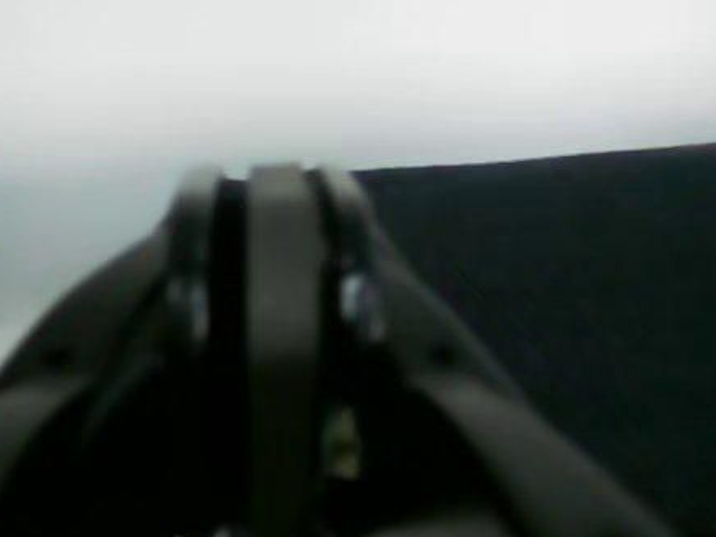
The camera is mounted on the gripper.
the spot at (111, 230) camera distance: 8.4 in
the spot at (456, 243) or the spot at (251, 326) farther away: The spot at (456, 243)
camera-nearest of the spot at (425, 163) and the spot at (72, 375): The spot at (72, 375)
